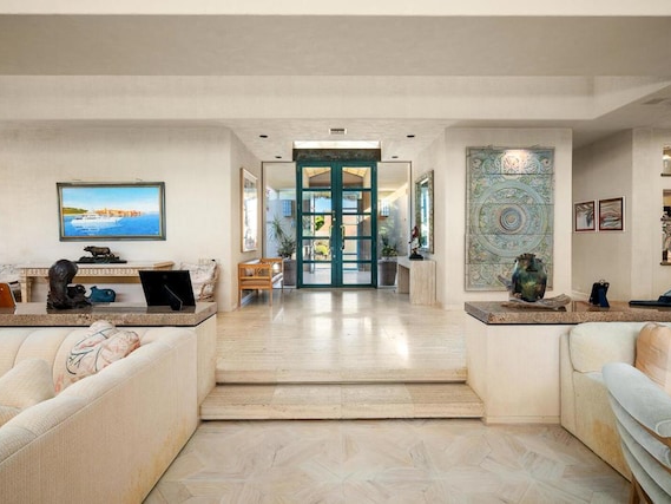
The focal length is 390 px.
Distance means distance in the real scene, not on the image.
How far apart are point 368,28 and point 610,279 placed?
6211 millimetres

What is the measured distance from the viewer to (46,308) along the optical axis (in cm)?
293

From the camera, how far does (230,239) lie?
6.04 m

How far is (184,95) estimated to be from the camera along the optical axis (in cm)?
532

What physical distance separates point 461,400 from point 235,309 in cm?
409

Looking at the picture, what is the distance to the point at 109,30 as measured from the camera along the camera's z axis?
307cm

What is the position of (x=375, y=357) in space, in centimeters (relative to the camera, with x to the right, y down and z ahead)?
(38, 98, 364)

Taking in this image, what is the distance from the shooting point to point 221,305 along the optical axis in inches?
238

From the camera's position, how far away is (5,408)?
144 centimetres

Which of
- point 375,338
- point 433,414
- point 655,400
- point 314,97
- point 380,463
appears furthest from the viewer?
point 314,97

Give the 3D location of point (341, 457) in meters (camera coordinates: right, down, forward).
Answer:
(0.04, 1.27, 2.41)

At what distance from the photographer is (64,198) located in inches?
235

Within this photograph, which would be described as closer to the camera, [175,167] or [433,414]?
[433,414]

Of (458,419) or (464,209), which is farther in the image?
(464,209)

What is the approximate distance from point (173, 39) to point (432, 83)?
342 cm

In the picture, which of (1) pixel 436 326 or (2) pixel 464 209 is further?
(2) pixel 464 209

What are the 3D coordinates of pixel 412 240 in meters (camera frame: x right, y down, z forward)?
(1.45, -0.22, 7.35)

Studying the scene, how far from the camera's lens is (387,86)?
527cm

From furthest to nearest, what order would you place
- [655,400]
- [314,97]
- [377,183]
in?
[377,183] → [314,97] → [655,400]

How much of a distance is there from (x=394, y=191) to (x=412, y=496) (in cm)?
821

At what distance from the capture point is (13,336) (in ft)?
8.20

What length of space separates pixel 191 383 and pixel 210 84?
164 inches

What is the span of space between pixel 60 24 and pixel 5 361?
247 cm
